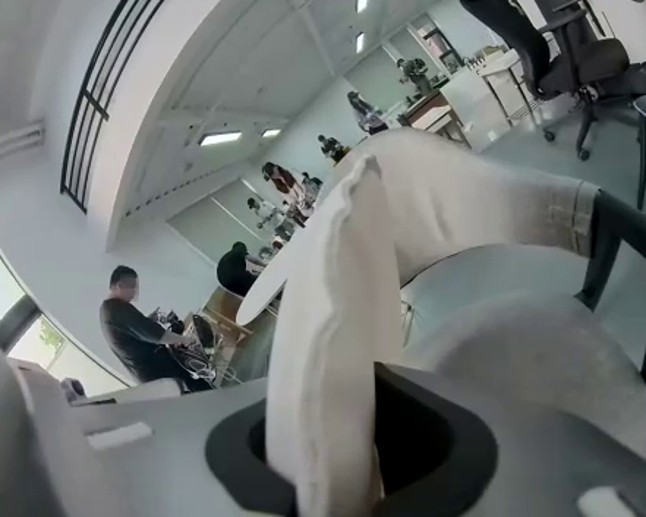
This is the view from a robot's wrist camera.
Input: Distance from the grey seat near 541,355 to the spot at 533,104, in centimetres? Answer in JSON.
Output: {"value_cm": 241.7}
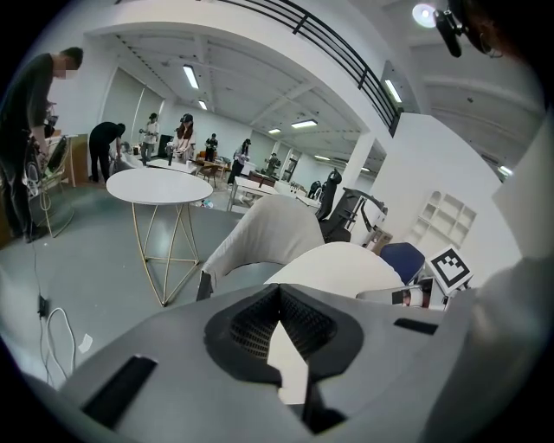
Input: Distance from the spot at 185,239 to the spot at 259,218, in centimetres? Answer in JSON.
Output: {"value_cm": 103.1}
